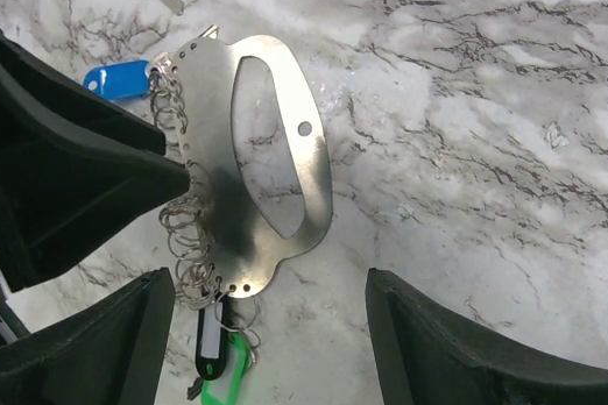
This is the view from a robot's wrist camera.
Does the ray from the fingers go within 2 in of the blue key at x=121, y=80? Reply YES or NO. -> NO.
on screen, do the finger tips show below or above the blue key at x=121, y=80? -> Below.
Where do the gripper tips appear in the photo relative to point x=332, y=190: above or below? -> Below.
